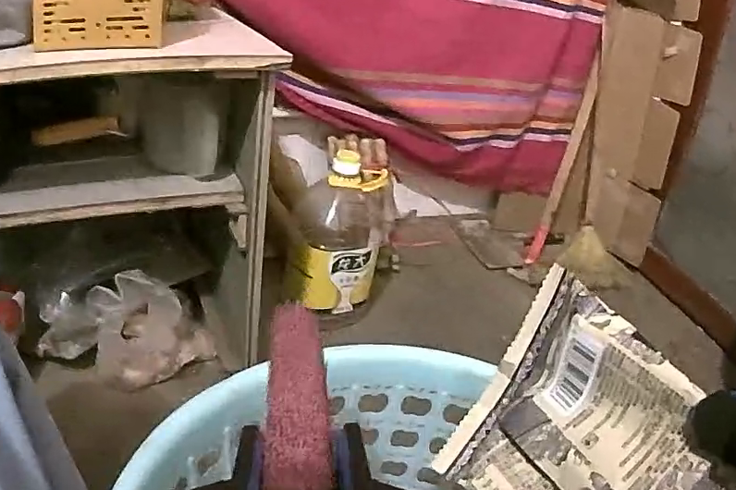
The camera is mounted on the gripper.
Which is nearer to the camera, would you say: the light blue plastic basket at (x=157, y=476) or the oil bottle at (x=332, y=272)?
light blue plastic basket
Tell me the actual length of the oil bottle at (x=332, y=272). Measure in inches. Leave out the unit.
11.7
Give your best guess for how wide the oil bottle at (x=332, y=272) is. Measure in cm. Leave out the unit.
14.8
